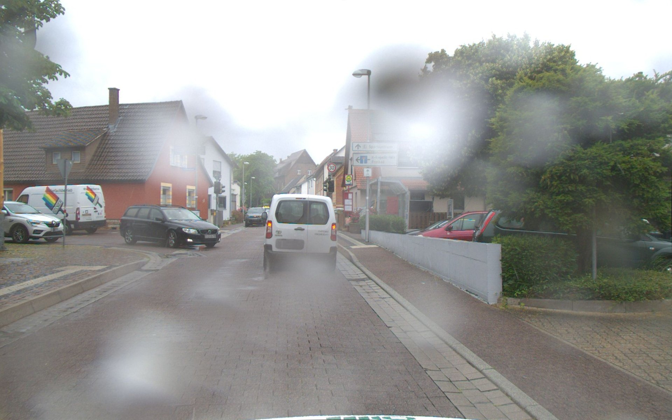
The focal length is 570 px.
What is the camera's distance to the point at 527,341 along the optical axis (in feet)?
21.2

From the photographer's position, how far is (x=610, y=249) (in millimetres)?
10398

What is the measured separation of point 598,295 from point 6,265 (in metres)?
12.0

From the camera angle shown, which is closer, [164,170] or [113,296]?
[113,296]

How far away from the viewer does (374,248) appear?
1780 centimetres

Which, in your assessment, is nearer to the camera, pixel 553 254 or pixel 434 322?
pixel 434 322

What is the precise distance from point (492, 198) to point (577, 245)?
5.13ft

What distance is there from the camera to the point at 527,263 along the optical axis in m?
8.59

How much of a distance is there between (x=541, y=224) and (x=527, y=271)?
1439 mm

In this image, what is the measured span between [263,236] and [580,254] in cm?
700

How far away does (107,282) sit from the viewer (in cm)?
1138

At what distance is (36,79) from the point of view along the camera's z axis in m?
13.4

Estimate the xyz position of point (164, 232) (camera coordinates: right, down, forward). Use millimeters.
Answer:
(-6367, 906, 20334)

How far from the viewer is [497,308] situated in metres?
8.45

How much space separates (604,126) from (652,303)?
260cm

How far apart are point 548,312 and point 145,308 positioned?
231 inches

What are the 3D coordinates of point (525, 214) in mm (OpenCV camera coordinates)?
(2927, 116, 9008)

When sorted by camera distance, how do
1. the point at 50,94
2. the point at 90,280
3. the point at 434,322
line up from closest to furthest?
the point at 434,322 → the point at 90,280 → the point at 50,94

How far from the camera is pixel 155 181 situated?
113 feet

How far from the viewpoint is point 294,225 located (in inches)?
513

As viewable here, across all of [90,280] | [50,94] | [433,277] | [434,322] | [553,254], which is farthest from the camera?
[50,94]

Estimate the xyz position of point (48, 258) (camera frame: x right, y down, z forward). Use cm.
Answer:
(-750, 127, 1447)

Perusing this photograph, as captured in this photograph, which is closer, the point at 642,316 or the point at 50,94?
the point at 642,316
